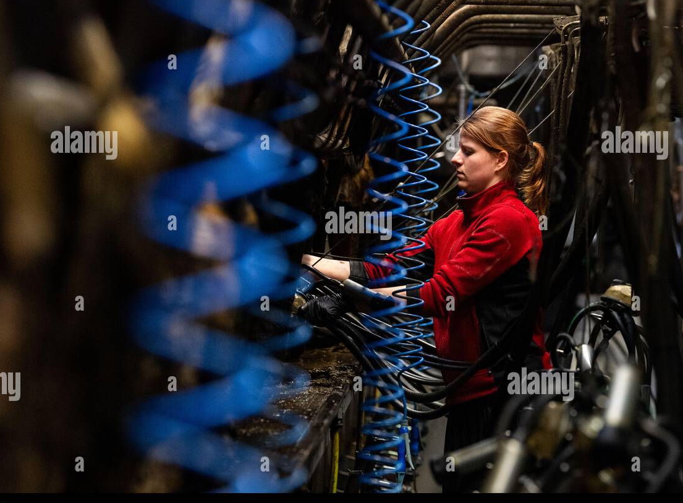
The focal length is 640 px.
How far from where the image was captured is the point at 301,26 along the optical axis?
2.05m

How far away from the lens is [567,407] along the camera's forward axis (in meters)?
1.67

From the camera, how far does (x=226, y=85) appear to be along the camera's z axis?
157 cm

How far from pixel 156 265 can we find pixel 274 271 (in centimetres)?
117

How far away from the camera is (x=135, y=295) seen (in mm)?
1368

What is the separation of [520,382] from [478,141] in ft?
3.97

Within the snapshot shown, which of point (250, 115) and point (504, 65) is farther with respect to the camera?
point (504, 65)

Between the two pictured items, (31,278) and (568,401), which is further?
(568,401)

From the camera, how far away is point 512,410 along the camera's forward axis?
1.65 metres

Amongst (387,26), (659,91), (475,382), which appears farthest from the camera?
(475,382)

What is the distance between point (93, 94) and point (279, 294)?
1.78 meters

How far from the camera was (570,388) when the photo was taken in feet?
8.52

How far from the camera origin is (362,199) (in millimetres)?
4561

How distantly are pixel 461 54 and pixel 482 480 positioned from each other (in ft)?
25.3

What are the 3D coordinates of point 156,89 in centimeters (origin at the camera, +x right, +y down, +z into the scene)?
(-39, -34, 135)

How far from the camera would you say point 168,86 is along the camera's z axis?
1378 millimetres

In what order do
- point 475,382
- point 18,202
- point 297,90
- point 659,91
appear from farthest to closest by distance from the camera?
point 475,382 → point 297,90 → point 659,91 → point 18,202

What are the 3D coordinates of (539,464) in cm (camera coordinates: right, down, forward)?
(52, 56, 168)

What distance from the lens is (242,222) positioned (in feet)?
5.81

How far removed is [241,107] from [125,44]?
1.43ft

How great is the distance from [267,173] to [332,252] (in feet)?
8.58

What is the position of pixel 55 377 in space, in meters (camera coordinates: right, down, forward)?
(-0.56, 0.25, 1.28)
